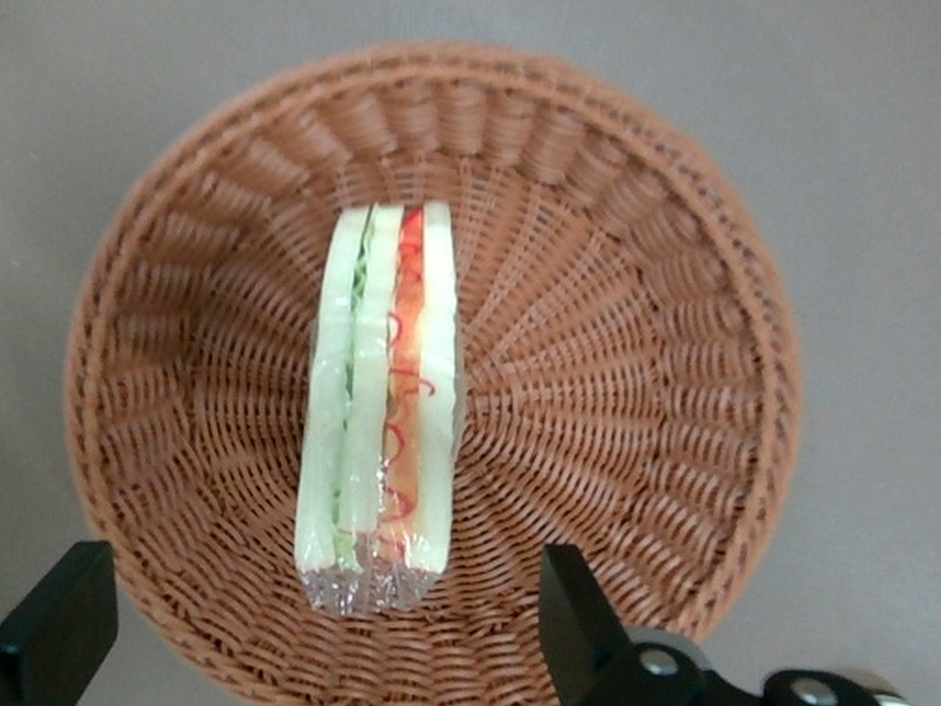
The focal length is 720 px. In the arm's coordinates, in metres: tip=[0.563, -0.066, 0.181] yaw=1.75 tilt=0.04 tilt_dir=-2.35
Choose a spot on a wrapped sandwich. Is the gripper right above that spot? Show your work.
Wrapped sandwich: at (382, 407)
Where the gripper would land: (351, 463)
Offset right in the image ≈ 0.010 m
Offset up in the image ≈ 0.014 m
Image right, in the arm's axes = (cos(yaw), sin(yaw)) = (cos(1.75), sin(1.75)) = (-0.178, 0.984)
Image up, in the arm's axes = (-sin(yaw), cos(yaw)) = (-0.984, -0.178)
Move = offset right × image right + offset up × image up = 0.010 × (-0.178, 0.984) + 0.014 × (-0.984, -0.178) = (-0.016, 0.007) m
Goal = tip + move = (0.563, -0.066) + (-0.016, 0.007) = (0.547, -0.059) m
Distance to move = √((-0.016)² + 0.007²) = 0.017 m
Lined up (within 0.02 m)? 0.017 < 0.02, so yes
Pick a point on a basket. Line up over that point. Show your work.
Basket: at (606, 371)
Where the gripper would land: (351, 463)
Offset right in the image ≈ 0.106 m
Offset up in the image ≈ 0.008 m
Image right, in the arm's axes = (cos(yaw), sin(yaw)) = (cos(1.75), sin(1.75)) = (-0.178, 0.984)
Image up, in the arm's axes = (-sin(yaw), cos(yaw)) = (-0.984, -0.178)
Move = offset right × image right + offset up × image up = 0.106 × (-0.178, 0.984) + 0.008 × (-0.984, -0.178) = (-0.027, 0.103) m
Goal = tip + move = (0.563, -0.066) + (-0.027, 0.103) = (0.536, 0.037) m
Distance to move = √((-0.027)² + 0.103²) = 0.106 m
Lined up before moving (within 0.02 m)? 0.106 ≥ 0.02, so no
